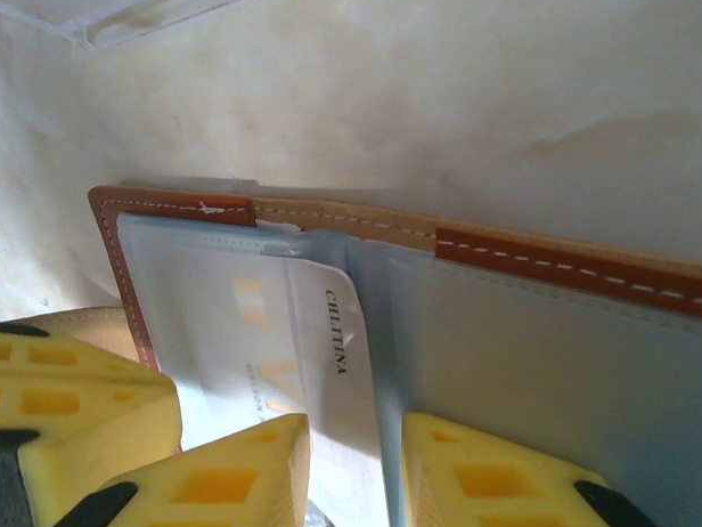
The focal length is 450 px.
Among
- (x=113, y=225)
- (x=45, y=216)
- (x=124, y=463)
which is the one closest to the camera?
(x=124, y=463)

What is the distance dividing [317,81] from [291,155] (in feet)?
0.052

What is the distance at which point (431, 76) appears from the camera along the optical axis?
71mm

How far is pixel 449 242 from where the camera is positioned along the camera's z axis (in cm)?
7.4

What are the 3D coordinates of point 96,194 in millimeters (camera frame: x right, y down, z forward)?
(-70, -19, 122)

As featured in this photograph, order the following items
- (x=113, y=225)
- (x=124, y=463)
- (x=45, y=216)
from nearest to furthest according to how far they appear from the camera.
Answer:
(x=124, y=463) → (x=113, y=225) → (x=45, y=216)

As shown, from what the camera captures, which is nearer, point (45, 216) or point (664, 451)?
point (664, 451)

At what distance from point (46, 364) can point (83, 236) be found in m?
0.057

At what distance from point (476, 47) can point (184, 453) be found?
0.078 meters

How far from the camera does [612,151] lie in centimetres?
6.3

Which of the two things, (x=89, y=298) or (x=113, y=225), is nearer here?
(x=113, y=225)

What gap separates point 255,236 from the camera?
0.316 ft

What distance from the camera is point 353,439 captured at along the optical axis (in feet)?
0.321

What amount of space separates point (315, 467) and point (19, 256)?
0.146 m

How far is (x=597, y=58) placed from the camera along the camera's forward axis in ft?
0.195

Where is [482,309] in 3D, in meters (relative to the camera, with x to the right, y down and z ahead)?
(0.022, 0.008, 0.076)

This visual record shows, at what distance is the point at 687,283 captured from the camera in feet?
0.200

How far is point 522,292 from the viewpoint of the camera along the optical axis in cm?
7.2

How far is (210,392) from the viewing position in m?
0.123

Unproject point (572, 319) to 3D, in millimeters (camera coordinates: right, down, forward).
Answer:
(35, 9, 70)

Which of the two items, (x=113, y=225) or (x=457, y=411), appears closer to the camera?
(x=457, y=411)

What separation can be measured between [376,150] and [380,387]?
4.7 cm
